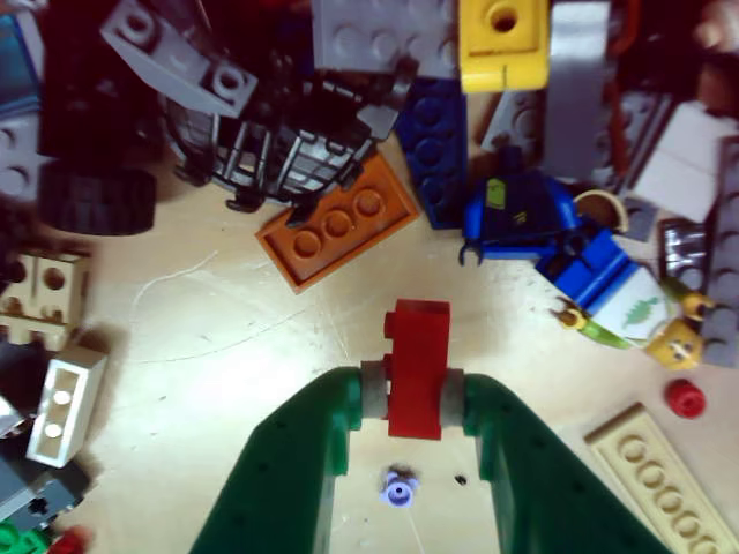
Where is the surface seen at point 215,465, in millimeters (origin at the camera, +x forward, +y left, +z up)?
(168, 63, -77)

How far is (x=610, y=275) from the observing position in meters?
0.136

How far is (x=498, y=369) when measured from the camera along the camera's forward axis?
161 millimetres

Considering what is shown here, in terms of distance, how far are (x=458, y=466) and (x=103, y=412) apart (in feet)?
0.485

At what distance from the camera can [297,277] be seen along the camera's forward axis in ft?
0.488

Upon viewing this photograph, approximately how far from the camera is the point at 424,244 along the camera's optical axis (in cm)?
15.1

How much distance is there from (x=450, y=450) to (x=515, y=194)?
4.13 inches

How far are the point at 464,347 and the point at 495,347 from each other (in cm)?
1.2

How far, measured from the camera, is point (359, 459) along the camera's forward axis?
0.545 ft

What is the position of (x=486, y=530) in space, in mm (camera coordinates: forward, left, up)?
(172, -51, -106)

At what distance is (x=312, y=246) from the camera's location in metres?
0.147

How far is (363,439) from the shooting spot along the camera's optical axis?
16.4 centimetres

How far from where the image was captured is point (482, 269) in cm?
15.3

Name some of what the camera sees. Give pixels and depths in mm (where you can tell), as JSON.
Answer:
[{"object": "tan plate", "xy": [652, 479], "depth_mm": 167}, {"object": "tiny lilac stud", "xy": [400, 492]}, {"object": "blue minifigure", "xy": [517, 214], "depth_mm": 133}, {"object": "orange plate", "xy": [338, 231], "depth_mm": 146}]
